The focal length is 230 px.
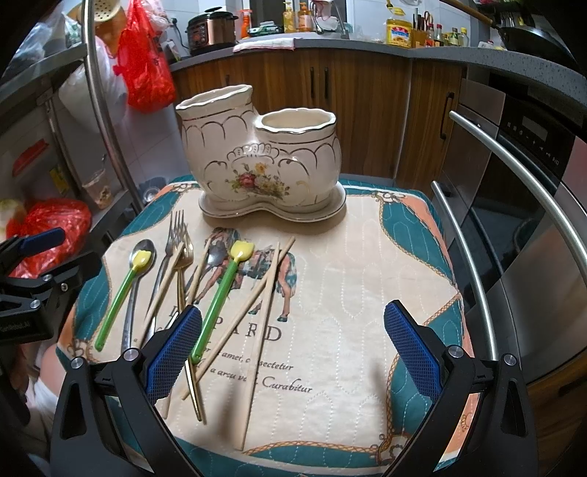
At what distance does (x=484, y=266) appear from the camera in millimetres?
332

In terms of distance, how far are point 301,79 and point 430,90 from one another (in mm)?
553

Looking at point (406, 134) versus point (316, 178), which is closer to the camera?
point (316, 178)

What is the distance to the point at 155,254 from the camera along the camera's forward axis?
242 millimetres

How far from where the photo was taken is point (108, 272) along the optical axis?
0.220 m

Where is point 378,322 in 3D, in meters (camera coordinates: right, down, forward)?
(0.071, 0.067, 0.173)

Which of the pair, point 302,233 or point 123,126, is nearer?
point 302,233

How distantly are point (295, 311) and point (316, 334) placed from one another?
0.028 metres

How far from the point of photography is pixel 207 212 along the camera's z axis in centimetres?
25.8

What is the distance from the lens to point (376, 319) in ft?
0.576

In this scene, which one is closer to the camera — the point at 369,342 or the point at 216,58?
the point at 369,342

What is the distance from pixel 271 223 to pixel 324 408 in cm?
20.2

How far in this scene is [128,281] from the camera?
20.9 centimetres

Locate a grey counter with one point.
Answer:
(367, 46)

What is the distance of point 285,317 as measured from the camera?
18.4cm

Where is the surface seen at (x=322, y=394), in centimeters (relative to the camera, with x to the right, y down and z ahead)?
(2.1, 11.0, 13.6)

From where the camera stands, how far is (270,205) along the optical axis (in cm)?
25.8

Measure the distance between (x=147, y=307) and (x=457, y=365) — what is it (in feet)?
0.822
